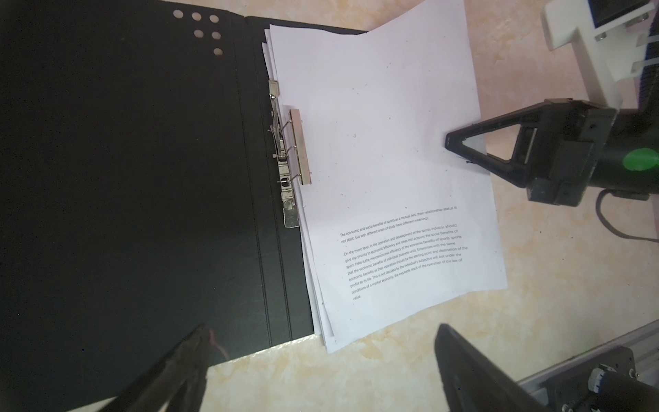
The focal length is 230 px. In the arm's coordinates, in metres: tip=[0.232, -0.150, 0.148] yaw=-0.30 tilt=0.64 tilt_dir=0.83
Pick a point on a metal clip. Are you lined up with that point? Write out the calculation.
Metal clip: at (299, 145)
Where the gripper would land if lowered straight down: (276, 277)
Offset right in the image ≈ 0.018 m
Offset up in the image ≈ 0.119 m
Image right, in the arm's axes = (cos(yaw), sin(yaw)) = (cos(-0.30), sin(-0.30)) = (0.955, -0.296)
Image up, in the arm's axes = (-sin(yaw), cos(yaw)) = (0.296, 0.955)
Move = offset right × image right + offset up × image up = 0.018 × (0.955, -0.296) + 0.119 × (0.296, 0.955) = (0.052, 0.108) m
New position = tip + move = (0.232, -0.150) + (0.052, 0.108) = (0.284, -0.042) m
Length of the move = √(0.052² + 0.108²) = 0.120 m
Lined up (within 0.02 m)? 0.120 ≥ 0.02, so no
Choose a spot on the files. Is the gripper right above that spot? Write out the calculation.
Files: at (375, 142)
Where the gripper would land if lowered straight down: (276, 277)
Offset right in the image ≈ 0.111 m
Offset up in the image ≈ 0.137 m
Image right, in the arm's axes = (cos(yaw), sin(yaw)) = (cos(-0.30), sin(-0.30)) = (0.955, -0.296)
Image up, in the arm's axes = (-sin(yaw), cos(yaw)) = (0.296, 0.955)
Move = offset right × image right + offset up × image up = 0.111 × (0.955, -0.296) + 0.137 × (0.296, 0.955) = (0.147, 0.098) m
New position = tip + move = (0.232, -0.150) + (0.147, 0.098) = (0.379, -0.052) m
Length of the move = √(0.147² + 0.098²) = 0.177 m
Lined up (within 0.02 m)? 0.177 ≥ 0.02, so no
